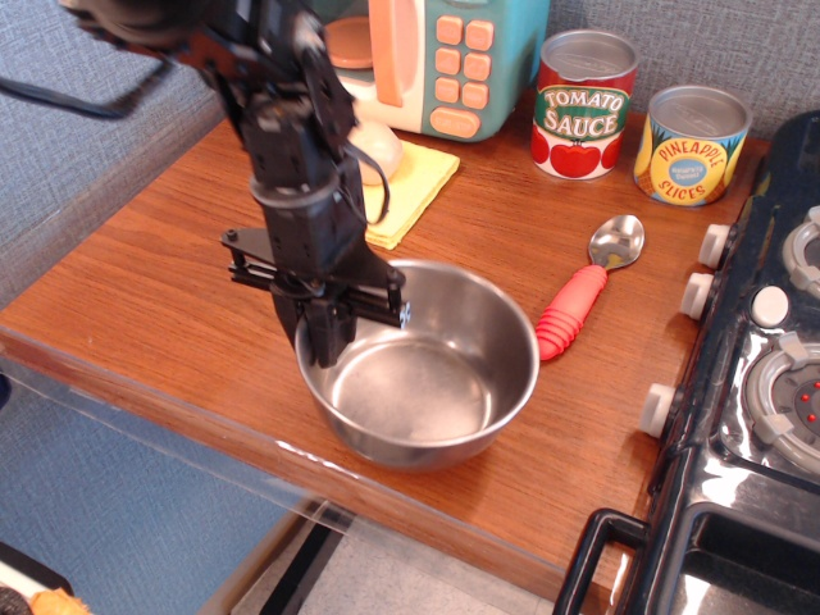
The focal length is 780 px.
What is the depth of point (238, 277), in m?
0.412
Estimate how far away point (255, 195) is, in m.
0.343
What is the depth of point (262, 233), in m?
0.396
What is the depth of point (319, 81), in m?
0.311
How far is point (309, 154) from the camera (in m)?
0.329
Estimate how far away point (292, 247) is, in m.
0.365
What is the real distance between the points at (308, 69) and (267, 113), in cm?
3.3
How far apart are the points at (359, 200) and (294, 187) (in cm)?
4.7
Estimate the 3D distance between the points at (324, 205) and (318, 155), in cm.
2.5
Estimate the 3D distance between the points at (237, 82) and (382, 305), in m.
0.120
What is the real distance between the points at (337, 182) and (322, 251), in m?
0.034
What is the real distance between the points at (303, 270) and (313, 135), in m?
0.069
